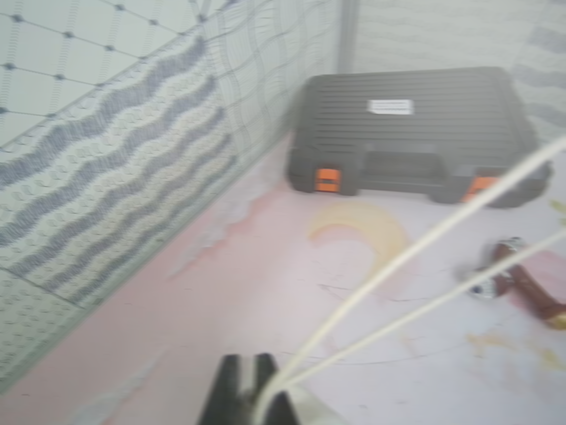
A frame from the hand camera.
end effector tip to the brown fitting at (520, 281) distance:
42.9 centimetres
